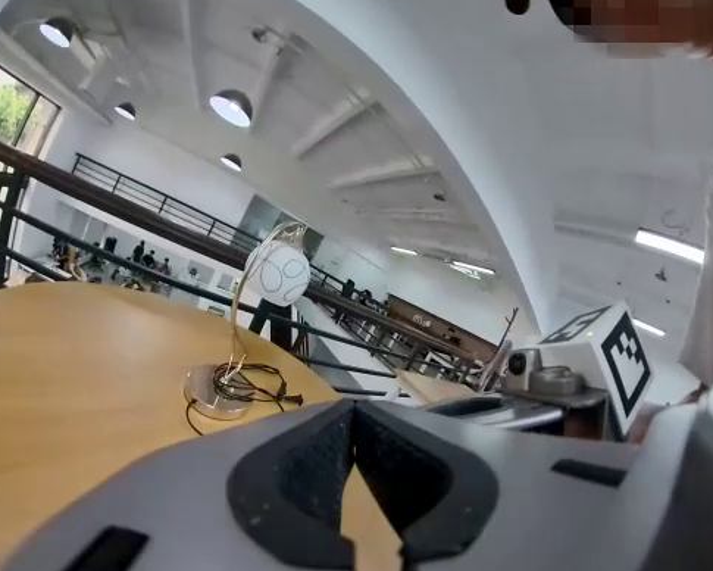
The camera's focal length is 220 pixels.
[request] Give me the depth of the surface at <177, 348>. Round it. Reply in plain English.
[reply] 0.5 m.
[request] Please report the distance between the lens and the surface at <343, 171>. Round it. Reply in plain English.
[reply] It's 5.2 m away.
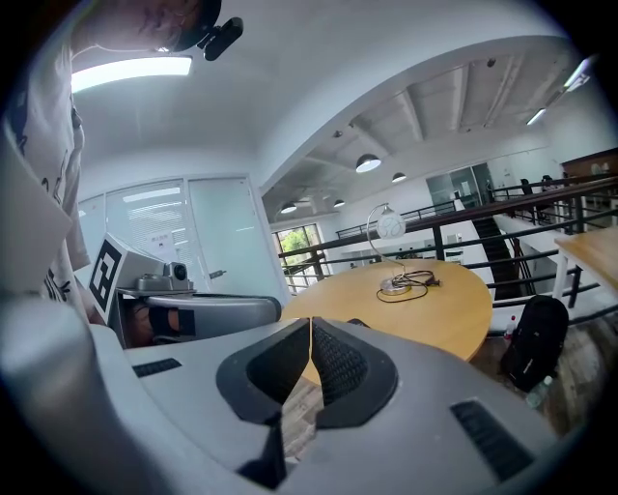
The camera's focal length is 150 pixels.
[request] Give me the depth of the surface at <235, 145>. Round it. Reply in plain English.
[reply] 2.0 m.
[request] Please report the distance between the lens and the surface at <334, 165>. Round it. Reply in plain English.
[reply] It's 4.6 m away.
